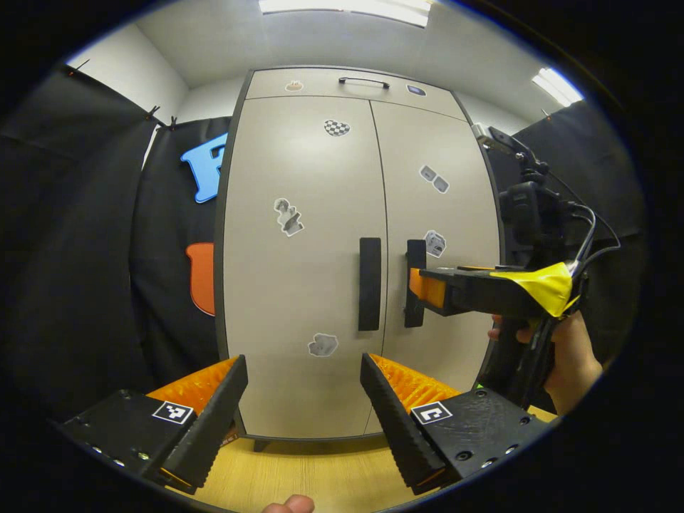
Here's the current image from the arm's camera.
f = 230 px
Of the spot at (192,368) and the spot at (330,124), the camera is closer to the spot at (330,124).
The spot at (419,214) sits 34.2 centimetres from the camera.
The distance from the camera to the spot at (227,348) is 28.5 centimetres.
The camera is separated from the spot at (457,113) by 36.7 centimetres.
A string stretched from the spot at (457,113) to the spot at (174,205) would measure 92.3 centimetres.
